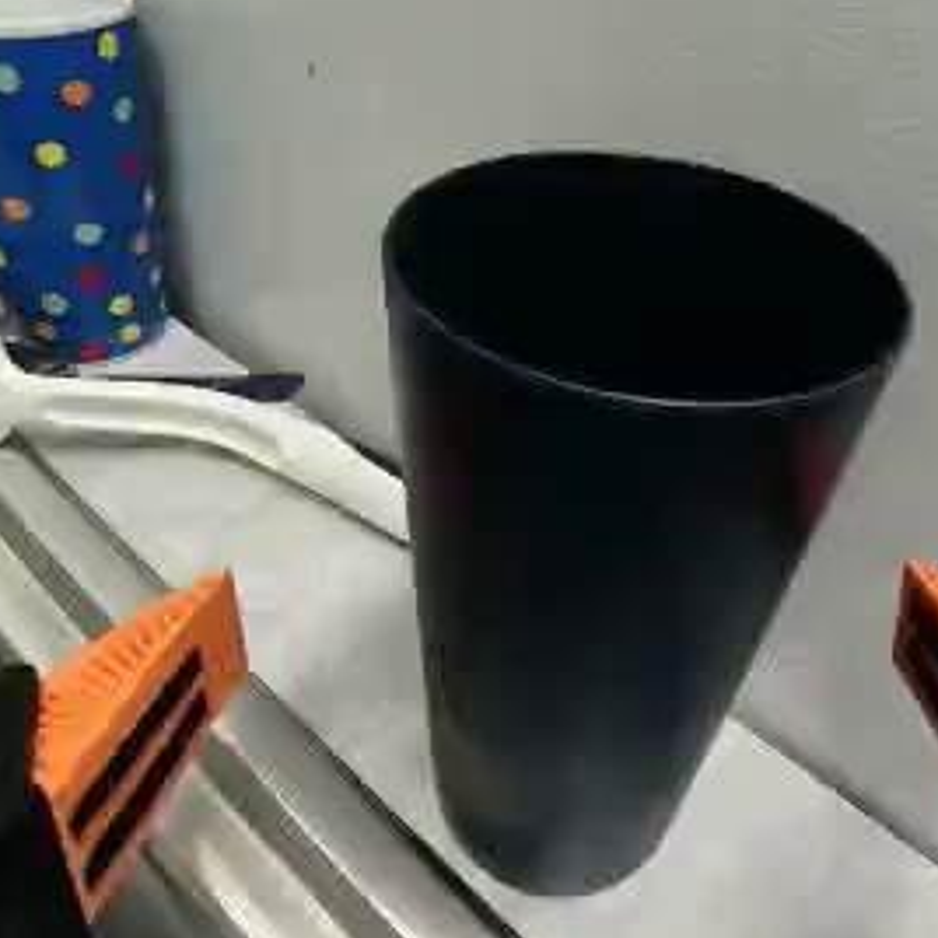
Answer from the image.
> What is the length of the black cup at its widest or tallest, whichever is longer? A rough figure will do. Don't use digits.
Fourteen centimetres
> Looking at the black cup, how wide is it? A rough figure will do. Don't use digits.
Seven centimetres
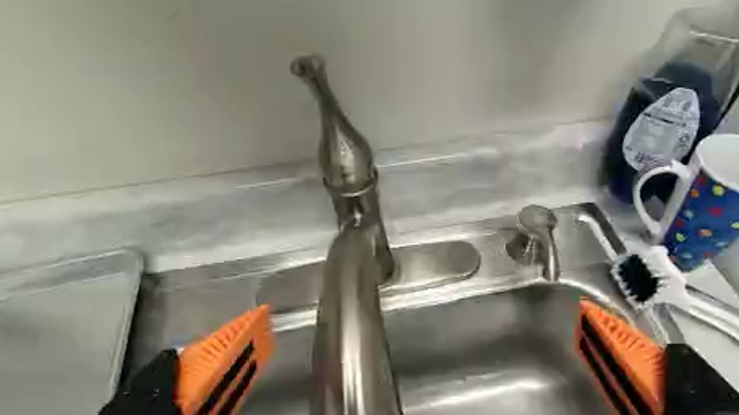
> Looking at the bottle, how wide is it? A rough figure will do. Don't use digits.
Nine centimetres
